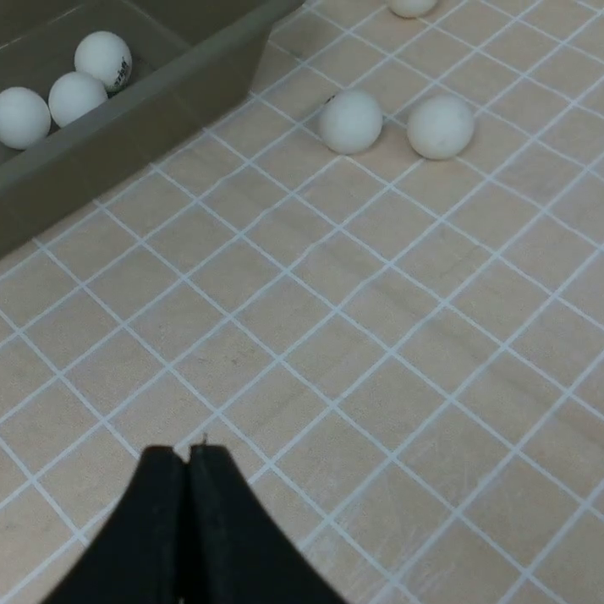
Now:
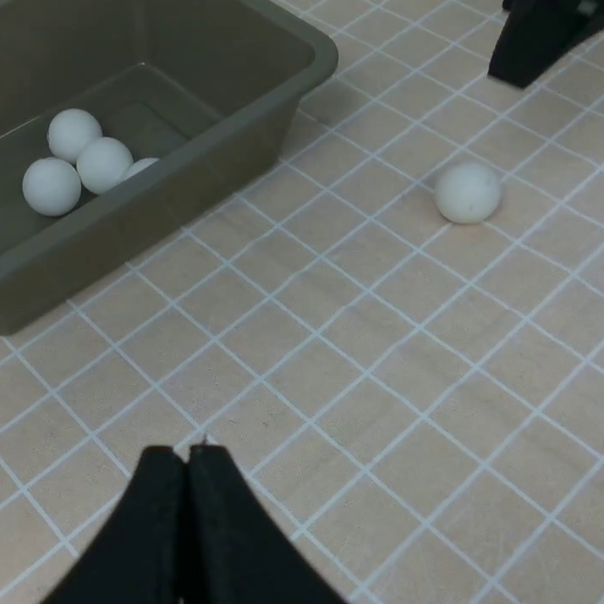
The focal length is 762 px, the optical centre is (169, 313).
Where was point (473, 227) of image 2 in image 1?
[445, 163]
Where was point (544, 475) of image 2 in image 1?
[509, 409]
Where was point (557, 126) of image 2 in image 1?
[531, 60]
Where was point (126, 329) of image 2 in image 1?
[93, 267]
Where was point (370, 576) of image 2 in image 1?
[337, 508]
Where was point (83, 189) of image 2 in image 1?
[51, 121]
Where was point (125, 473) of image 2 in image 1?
[93, 411]
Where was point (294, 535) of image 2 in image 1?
[262, 473]
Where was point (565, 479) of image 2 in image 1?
[530, 412]
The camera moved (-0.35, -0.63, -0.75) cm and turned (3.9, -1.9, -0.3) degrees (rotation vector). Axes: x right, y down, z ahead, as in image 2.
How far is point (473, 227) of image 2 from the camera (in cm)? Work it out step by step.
In image 1: (445, 163)
Lens distortion: small
Corrected for the turn = (445, 163) rotated by (-3.9, 1.9, 0.3) degrees = (471, 216)
Disparity in y = 216 - 227 = -11 px
Pixels from centre = 216 - 313 = -97 px
Depth = (focal length * move down - pixels from centre * move ahead) / disparity = (762 * (-0.63) - (-97) * (-0.75)) / (-11) = (-480.06 - 72.75) / (-11) = -552.81 / (-11) = 50.3 cm
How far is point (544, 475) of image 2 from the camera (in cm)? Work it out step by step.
In image 1: (509, 409)
Lens distortion: small
Corrected for the turn = (509, 409) rotated by (-3.9, 1.9, 0.3) degrees = (543, 466)
Disparity in y = 466 - 475 = -9 px, too small to triangulate
Estimated depth ≈ 39.9 cm
